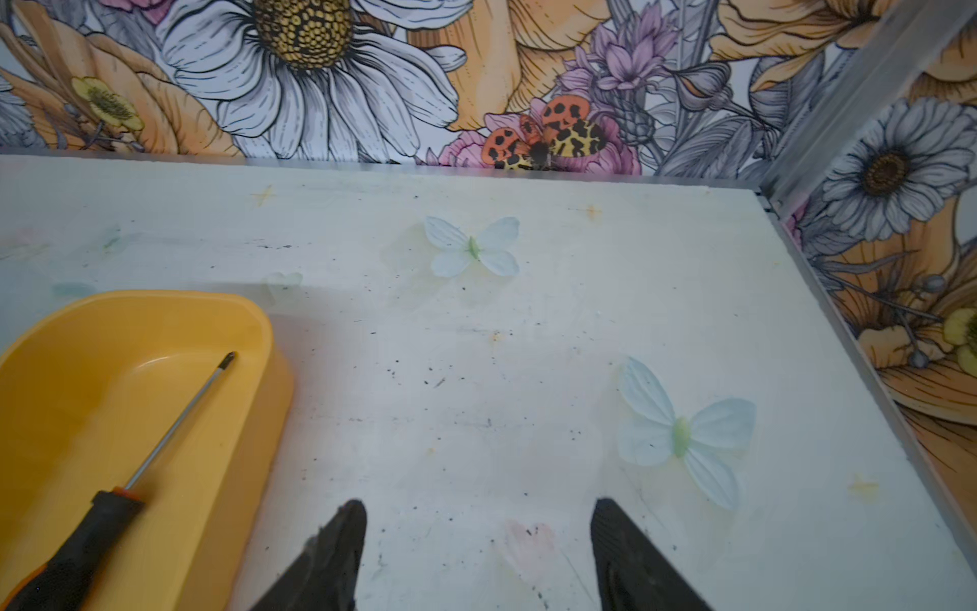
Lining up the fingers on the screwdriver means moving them 22.7 centimetres left and 11.5 centimetres down.
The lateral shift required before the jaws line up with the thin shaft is 19.4 centimetres left.
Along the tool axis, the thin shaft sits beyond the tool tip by 17.1 centimetres.
